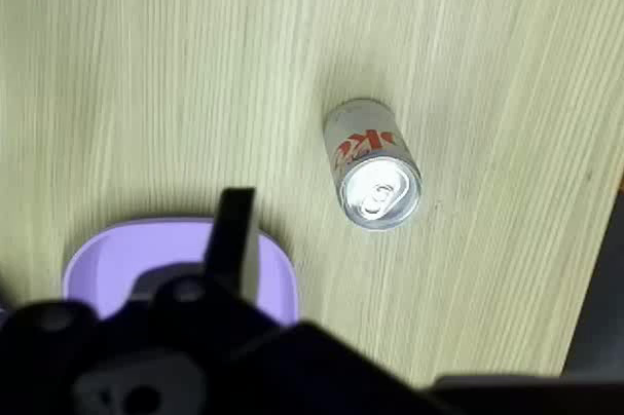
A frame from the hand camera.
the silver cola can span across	5.2 centimetres
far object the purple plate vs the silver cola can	the purple plate
